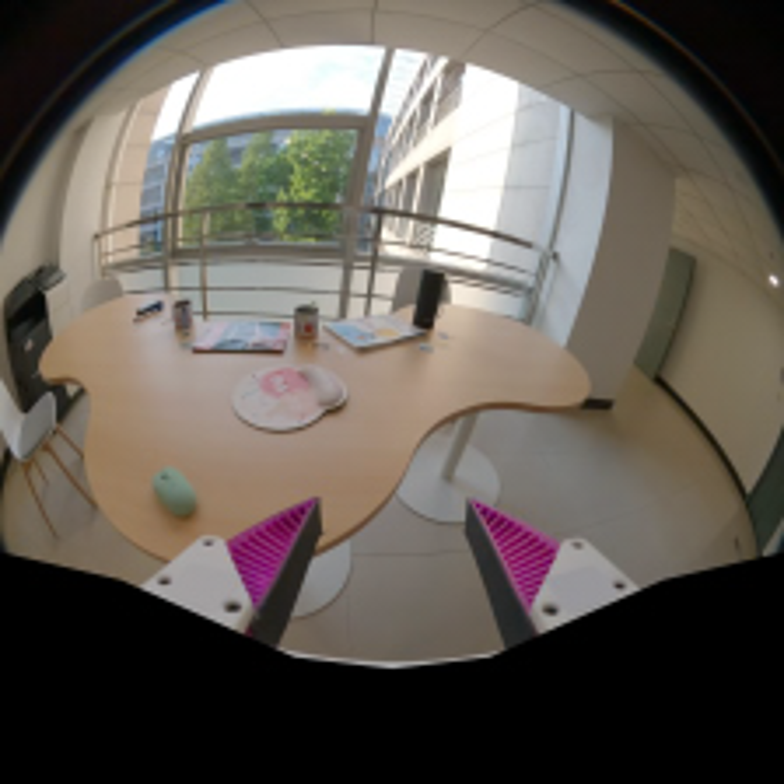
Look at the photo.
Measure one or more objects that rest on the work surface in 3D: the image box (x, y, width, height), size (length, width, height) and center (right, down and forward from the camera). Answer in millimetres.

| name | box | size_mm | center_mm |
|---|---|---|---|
| green computer mouse | [154, 466, 42, 52] | [89, 50, 32] | [-328, 155, 354] |

